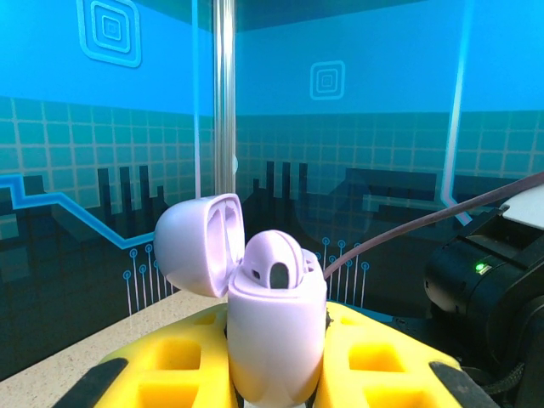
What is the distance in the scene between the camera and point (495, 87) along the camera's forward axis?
543 mm

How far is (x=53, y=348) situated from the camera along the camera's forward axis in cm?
53.4

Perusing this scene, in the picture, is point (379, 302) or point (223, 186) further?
point (223, 186)

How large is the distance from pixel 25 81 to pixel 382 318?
29.04 inches

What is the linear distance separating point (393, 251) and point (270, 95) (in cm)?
43.2

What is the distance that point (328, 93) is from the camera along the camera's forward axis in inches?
27.01

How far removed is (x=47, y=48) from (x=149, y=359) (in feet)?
1.91

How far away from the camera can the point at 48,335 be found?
1.723 feet

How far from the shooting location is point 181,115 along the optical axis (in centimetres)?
71.7

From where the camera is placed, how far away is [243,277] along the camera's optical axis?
66mm

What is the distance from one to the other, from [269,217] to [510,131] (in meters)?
0.51

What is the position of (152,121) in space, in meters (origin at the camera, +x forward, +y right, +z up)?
(0.655, -0.237, 0.164)

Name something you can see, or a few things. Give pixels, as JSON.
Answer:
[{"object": "thin purple cable", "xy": [406, 229]}]

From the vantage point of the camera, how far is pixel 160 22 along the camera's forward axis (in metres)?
0.64

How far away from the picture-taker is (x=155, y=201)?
683 mm

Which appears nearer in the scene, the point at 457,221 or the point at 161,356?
the point at 161,356

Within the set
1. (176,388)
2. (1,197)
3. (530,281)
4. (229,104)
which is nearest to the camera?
(176,388)

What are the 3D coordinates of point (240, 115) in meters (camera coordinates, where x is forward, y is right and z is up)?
(0.803, -0.077, 0.214)
